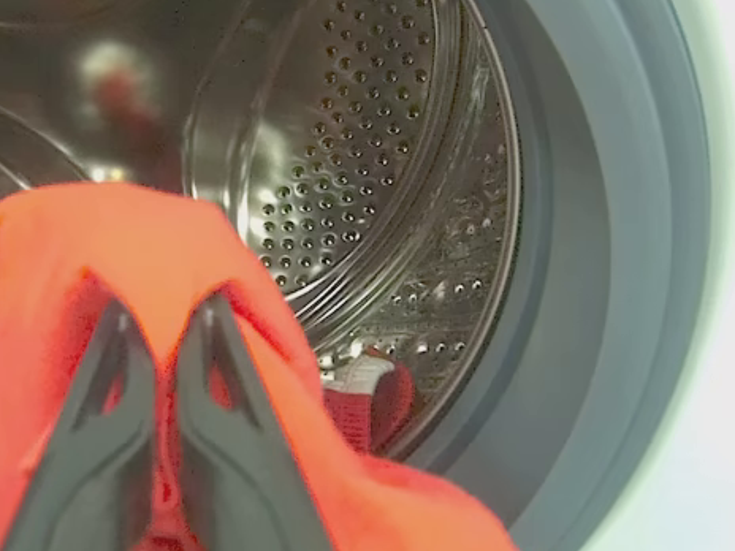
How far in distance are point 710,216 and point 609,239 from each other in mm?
30

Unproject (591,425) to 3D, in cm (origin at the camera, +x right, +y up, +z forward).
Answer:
(6.4, -4.4, 25.4)

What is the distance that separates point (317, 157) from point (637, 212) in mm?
387

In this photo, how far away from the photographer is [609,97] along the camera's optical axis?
20.4cm

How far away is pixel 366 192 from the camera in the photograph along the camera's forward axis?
1.996 feet

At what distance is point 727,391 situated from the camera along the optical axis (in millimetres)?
263

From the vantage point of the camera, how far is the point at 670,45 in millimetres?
202

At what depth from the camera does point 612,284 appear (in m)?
0.232

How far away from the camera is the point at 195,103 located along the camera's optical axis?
537mm

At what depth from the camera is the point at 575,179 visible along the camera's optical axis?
223mm

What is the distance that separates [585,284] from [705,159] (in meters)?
0.044

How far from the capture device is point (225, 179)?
22.32 inches

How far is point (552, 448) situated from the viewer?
10.28 inches

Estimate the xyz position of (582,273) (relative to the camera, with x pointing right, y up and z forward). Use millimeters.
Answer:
(58, 1, 239)

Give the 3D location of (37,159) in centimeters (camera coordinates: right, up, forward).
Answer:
(-23.8, 8.5, 52.9)
